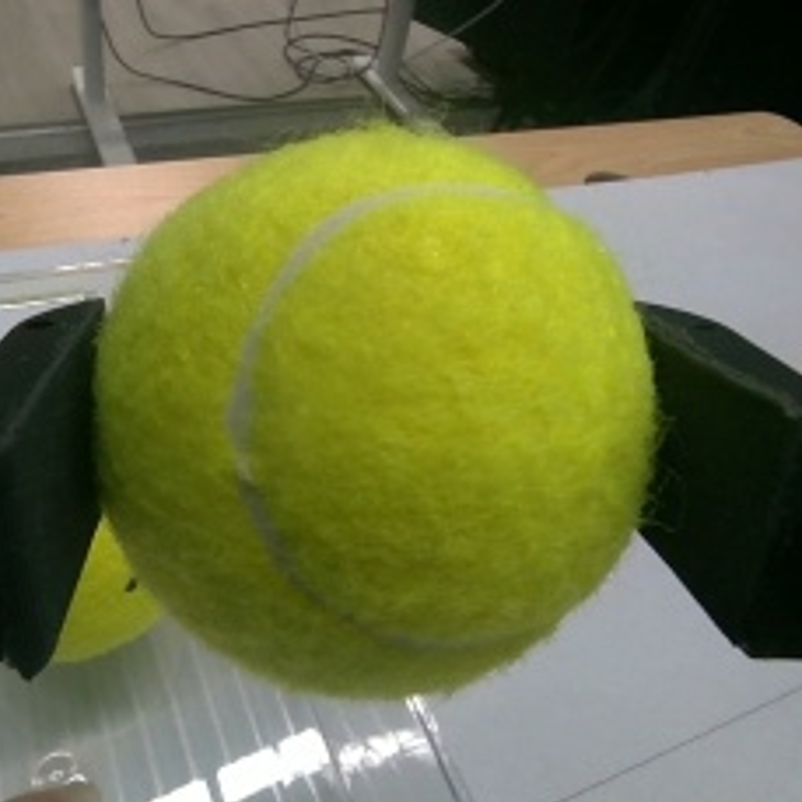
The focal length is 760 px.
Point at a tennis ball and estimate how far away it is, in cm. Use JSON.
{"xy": [376, 369], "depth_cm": 7.9}
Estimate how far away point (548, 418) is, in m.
0.081
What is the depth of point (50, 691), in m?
0.225
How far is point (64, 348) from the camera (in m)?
0.094
